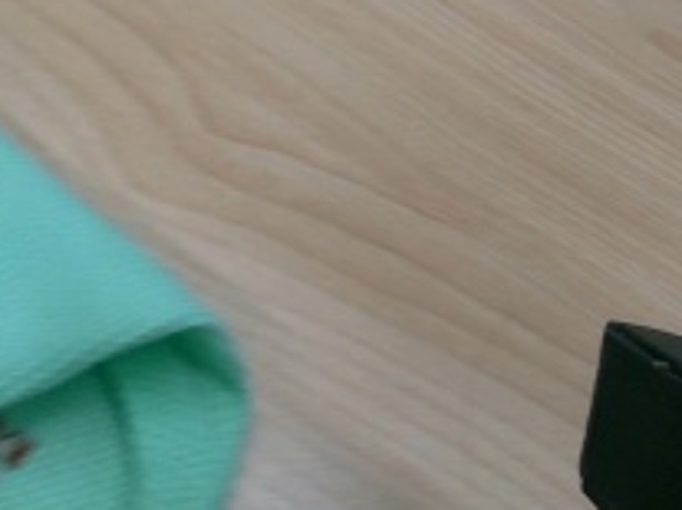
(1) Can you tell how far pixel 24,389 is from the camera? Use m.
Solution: 0.124 m.
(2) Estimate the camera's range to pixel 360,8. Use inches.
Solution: 8.1 in.
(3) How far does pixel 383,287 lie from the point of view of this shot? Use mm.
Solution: 163 mm.
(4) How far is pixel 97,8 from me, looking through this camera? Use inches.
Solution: 7.5 in.
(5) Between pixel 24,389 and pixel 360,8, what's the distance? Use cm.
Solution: 13.8 cm.
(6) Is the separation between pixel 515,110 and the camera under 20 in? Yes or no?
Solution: Yes.
